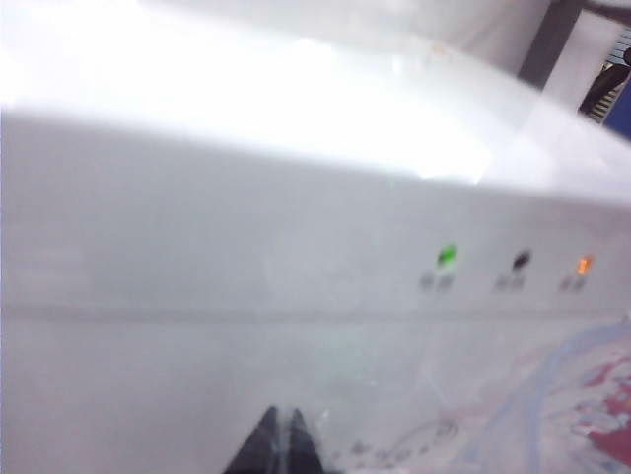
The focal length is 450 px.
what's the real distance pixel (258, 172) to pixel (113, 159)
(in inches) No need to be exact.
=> That's roughly 1 in.
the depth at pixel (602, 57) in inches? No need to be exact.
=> Around 17 in.
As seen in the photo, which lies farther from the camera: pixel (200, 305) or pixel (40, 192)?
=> Pixel (200, 305), by depth.
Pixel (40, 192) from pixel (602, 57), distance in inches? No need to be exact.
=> Looks like 20 in.
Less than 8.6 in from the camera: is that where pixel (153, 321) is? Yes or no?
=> Yes
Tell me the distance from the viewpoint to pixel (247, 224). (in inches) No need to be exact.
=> It's roughly 3 in from the lens.
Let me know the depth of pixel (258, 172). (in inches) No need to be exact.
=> 3 in or so.
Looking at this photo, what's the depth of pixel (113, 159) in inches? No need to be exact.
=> That's 3 in.
